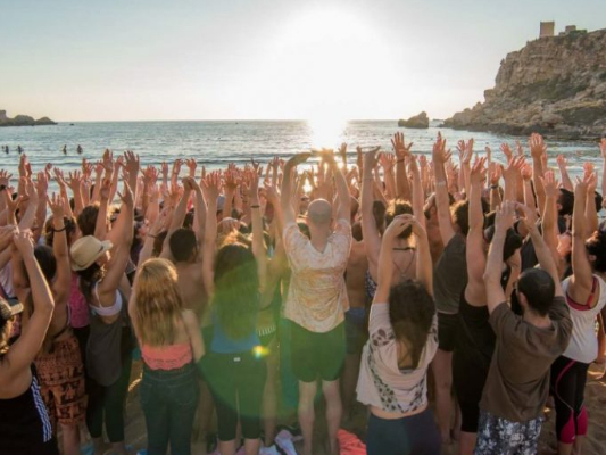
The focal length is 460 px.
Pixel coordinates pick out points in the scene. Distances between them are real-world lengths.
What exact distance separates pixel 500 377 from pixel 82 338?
3.43m

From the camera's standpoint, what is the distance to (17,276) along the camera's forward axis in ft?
11.0

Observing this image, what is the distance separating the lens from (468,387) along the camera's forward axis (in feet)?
12.3

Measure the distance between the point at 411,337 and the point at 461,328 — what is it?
4.01 ft

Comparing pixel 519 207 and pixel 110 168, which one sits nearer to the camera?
pixel 519 207

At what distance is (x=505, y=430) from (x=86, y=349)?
3.32 meters

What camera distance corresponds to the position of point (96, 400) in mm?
4112

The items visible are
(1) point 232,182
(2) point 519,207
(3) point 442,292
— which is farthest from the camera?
(1) point 232,182

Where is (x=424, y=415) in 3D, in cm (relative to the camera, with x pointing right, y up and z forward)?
(80, -124, 302)

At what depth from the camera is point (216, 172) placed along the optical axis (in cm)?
436

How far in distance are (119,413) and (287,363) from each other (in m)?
1.60

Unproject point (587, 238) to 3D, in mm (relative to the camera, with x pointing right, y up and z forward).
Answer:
(2399, -91, 3874)

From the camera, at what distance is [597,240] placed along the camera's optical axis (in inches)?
143

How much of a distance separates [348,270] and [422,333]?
198 cm

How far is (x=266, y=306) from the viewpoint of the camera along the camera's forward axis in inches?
164

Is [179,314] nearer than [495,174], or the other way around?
[179,314]

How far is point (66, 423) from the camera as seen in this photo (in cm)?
388

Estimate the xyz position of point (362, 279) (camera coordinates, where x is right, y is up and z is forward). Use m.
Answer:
(0.61, -0.54, 4.77)

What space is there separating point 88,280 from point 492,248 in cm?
317

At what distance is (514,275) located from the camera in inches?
150

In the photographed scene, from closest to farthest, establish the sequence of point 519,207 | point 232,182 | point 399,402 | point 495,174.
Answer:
point 399,402
point 519,207
point 232,182
point 495,174

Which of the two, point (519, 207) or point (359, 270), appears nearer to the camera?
point (519, 207)

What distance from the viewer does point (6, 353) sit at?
2637mm
